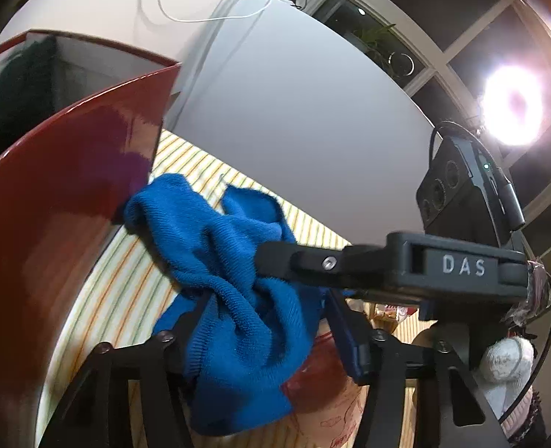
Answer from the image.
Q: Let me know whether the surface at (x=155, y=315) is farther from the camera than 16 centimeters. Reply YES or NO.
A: NO
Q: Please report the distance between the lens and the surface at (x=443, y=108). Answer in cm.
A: Depth: 88.9 centimeters.
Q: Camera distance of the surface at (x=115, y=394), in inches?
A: I'd estimate 1.6 inches.
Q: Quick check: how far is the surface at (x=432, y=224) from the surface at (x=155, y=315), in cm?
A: It comes to 18.8 centimeters.
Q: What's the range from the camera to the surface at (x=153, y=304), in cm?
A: That's 11.4 centimeters.
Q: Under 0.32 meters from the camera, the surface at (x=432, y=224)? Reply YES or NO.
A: YES
